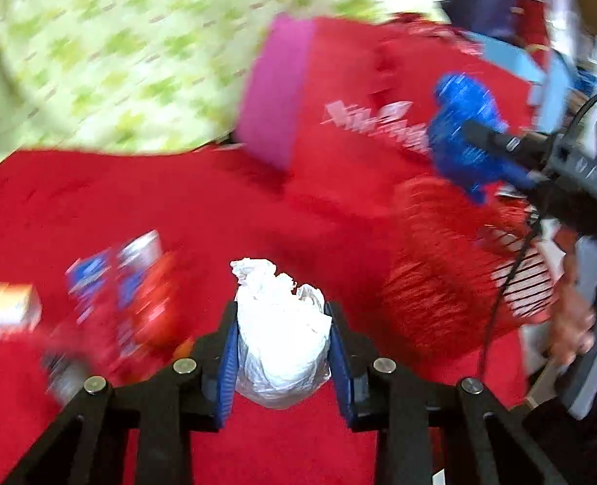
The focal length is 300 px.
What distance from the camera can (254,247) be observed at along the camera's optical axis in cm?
42.9

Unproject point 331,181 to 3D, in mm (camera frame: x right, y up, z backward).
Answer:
(54, 100, -478)

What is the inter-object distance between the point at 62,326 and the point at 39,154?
46.6 cm

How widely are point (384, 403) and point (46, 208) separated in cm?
64.4

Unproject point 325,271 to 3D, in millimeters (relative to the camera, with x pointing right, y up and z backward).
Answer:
(38, -41, -410)

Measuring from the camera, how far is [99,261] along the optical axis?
0.29m

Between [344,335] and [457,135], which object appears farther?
[457,135]

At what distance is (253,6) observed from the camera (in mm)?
618

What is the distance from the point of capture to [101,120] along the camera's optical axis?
0.66m

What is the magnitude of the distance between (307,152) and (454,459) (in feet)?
1.51

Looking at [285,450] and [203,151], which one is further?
[203,151]

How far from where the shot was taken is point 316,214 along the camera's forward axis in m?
0.51

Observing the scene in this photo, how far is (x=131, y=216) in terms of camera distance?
45.5 centimetres

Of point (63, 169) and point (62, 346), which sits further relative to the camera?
point (63, 169)

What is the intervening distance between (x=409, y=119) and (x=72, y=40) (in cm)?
97.2

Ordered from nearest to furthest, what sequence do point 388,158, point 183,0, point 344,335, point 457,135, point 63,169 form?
1. point 344,335
2. point 457,135
3. point 388,158
4. point 63,169
5. point 183,0

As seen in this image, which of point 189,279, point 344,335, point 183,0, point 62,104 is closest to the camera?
point 344,335

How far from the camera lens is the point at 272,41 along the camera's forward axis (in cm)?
58.5

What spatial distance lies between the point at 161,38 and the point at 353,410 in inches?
41.31

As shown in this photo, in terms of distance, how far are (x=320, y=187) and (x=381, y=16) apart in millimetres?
424

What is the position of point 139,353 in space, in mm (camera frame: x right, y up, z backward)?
(-145, -104, -235)

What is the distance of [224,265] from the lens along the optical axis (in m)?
0.39

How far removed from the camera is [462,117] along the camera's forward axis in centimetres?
16.0
